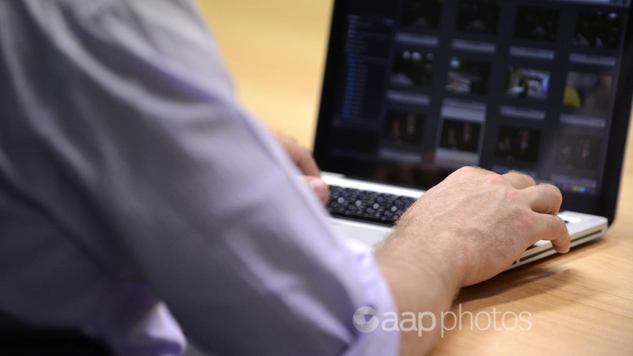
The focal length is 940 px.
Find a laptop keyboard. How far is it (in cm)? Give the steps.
Location: (367, 204)
Edges: (327, 202), (568, 222)
Size in pixels = √((568 − 327)² + (222 − 202)²) = 242 px
True size ≈ 25.5 cm
Distance = focal length × true size ÷ size in pixels = 940 × 25.5 ÷ 242 = 99.0 cm
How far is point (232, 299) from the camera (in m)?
0.611
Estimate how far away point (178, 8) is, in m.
0.604
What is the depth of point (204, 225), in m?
0.601
